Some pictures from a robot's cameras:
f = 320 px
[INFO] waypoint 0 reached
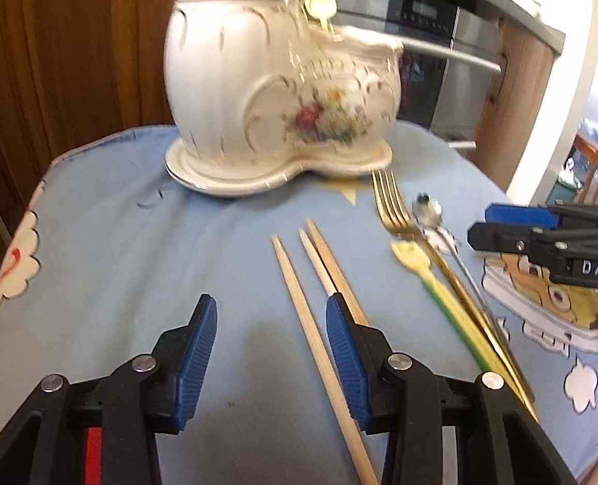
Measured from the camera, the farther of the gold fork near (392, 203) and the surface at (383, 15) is the surface at (383, 15).
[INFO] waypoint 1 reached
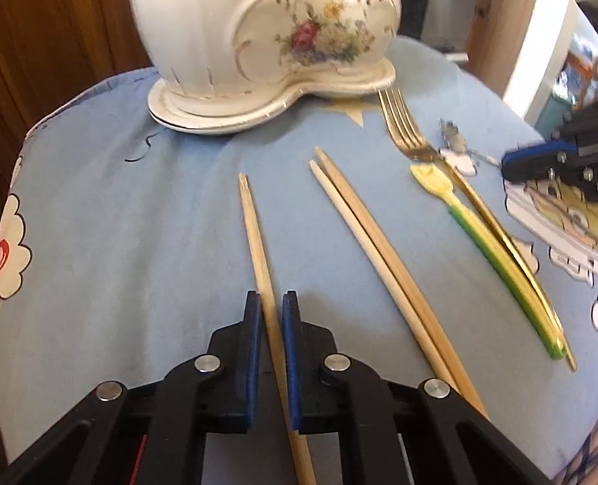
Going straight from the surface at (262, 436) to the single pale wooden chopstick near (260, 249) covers 7.9 centimetres.
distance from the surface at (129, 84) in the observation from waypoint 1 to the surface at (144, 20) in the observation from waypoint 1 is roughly 11.3 centimetres
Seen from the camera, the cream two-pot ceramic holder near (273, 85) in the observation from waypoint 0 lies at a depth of 15.7 centimetres.
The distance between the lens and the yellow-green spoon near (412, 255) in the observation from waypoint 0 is 19.6 centimetres.
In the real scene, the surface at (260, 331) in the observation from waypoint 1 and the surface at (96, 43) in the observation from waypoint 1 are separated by 38.9 centimetres, point to point.
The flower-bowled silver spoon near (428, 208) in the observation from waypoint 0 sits 23.2 centimetres from the camera.
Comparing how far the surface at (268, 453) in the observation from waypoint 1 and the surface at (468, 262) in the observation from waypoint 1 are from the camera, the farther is the surface at (468, 262) in the observation from waypoint 1.
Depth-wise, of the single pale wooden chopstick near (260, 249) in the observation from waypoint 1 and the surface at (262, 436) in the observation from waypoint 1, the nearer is the surface at (262, 436) in the observation from waypoint 1.
